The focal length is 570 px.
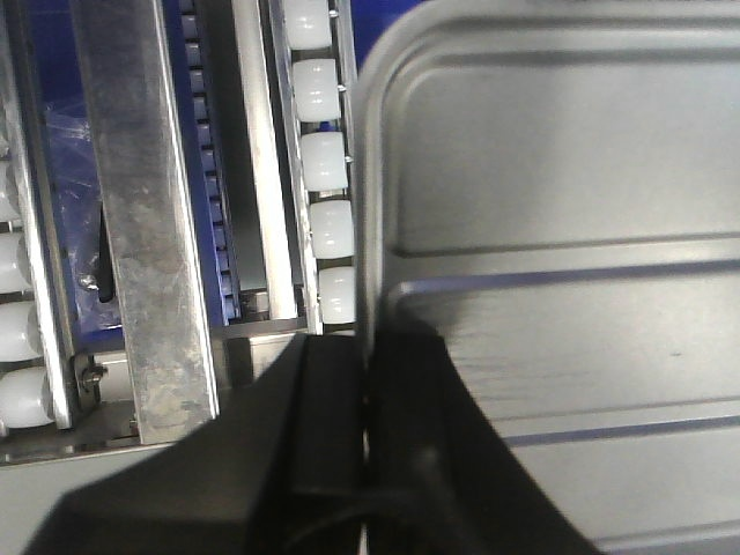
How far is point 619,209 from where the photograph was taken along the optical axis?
0.373ft

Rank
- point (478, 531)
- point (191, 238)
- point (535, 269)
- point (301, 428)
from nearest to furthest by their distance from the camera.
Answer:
point (478, 531), point (301, 428), point (535, 269), point (191, 238)

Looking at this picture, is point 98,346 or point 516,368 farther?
point 98,346

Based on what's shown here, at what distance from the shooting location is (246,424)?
2.97 inches

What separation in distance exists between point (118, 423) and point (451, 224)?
247 millimetres

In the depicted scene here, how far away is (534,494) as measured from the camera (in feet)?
0.214

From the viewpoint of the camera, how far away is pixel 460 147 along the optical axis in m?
0.104

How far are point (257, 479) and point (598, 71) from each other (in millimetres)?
89

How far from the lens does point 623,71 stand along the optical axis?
0.105 m

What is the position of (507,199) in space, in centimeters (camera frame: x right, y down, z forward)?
(2.8, -0.9, 10.9)

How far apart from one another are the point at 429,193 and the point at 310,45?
21.5cm

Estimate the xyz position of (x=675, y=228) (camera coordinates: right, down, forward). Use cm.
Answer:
(6.4, -0.4, 11.7)

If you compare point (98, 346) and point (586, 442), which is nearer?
point (586, 442)

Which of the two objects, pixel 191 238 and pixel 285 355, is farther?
pixel 191 238

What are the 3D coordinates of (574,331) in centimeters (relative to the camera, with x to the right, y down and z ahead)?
(4.7, 1.8, 12.4)

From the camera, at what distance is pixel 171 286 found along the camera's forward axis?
0.886 feet

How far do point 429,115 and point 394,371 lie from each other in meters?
0.045

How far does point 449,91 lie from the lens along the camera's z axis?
0.100m

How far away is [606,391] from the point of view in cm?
13.0

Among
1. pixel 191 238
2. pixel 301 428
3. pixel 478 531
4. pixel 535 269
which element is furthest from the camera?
pixel 191 238

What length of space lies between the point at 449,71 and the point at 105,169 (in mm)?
213

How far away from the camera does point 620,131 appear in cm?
10.9

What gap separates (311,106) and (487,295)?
0.206 meters
